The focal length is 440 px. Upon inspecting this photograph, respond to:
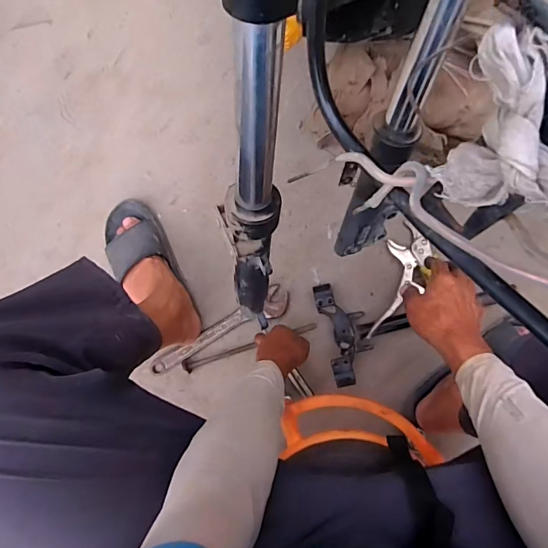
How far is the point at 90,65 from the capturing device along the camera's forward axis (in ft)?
2.747

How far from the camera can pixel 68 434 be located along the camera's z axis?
1.127 feet

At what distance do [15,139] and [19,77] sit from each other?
4.63 inches

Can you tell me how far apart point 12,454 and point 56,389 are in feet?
0.190

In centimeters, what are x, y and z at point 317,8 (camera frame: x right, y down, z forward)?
(1.5, -9.5, 16.0)

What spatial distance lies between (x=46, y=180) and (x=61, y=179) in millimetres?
30

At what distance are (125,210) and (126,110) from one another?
0.628ft

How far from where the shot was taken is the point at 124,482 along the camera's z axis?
0.363 metres

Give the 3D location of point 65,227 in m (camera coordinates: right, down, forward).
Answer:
(-0.394, -0.087, 0.830)

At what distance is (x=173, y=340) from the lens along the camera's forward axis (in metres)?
0.706

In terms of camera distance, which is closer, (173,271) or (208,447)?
(208,447)

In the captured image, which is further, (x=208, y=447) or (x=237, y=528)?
(x=208, y=447)

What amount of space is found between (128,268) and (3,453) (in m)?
0.486

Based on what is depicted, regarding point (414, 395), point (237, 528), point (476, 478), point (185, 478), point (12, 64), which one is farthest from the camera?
point (12, 64)

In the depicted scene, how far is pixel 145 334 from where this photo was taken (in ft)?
1.962

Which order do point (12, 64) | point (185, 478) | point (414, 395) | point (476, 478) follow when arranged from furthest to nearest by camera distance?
point (12, 64)
point (414, 395)
point (476, 478)
point (185, 478)

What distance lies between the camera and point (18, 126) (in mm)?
850

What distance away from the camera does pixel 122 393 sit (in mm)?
429

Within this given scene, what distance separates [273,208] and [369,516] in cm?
31.4

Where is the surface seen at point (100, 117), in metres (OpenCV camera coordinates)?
(-0.329, -0.297, 0.838)

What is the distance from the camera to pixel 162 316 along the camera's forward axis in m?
0.684

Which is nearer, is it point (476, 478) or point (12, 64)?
point (476, 478)

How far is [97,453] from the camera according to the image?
356mm
